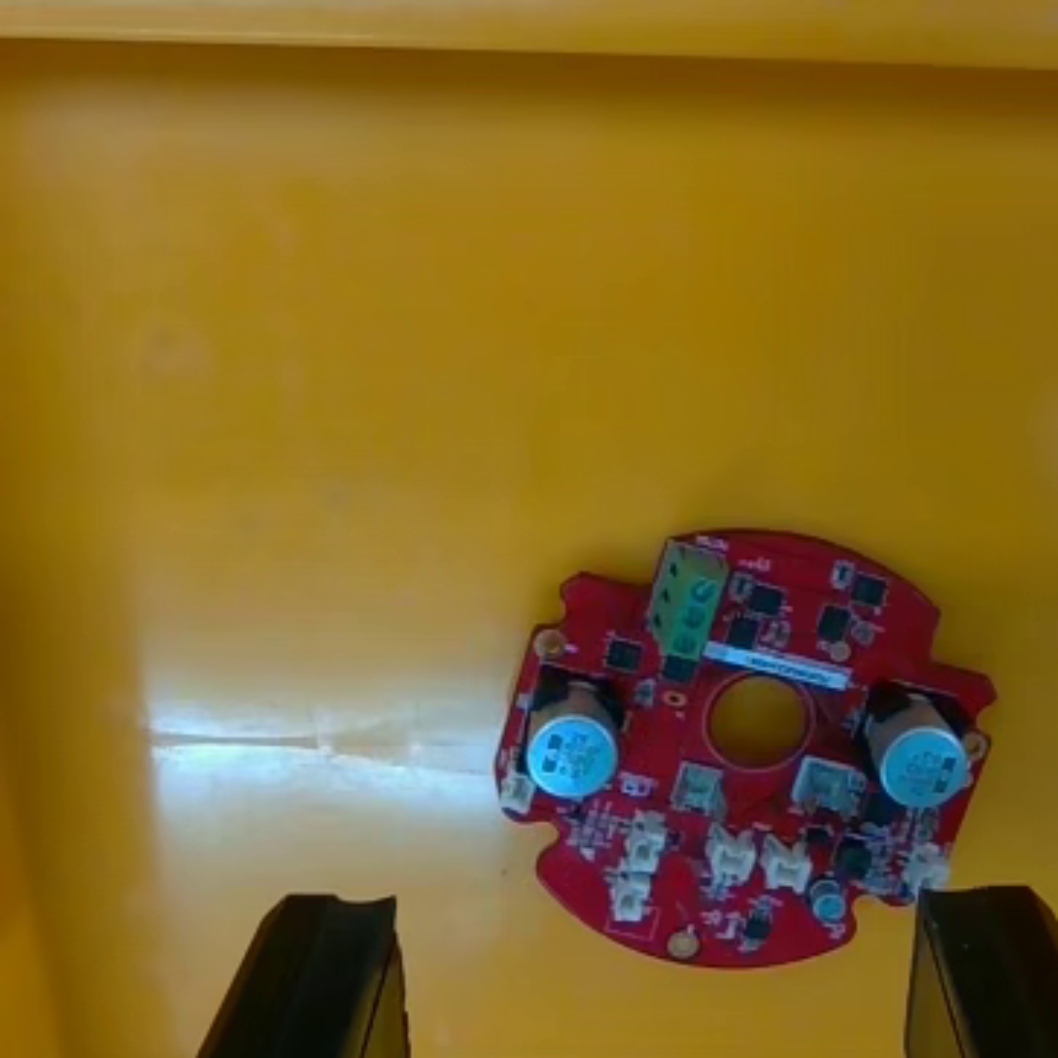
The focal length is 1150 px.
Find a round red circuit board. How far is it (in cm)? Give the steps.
Position in the image: (741, 750)
Opposite edges: (520, 675), (960, 822)
Size in pixels = √((960 - 520)² + (822 - 675)²) = 464 px
Actual size ≈ 9.1 cm
Depth = focal length · actual size / size in pixels = 1150 · 9.1 / 464 = 22.6 cm
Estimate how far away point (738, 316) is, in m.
0.198
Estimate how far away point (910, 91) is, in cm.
18.5
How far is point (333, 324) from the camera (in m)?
0.196
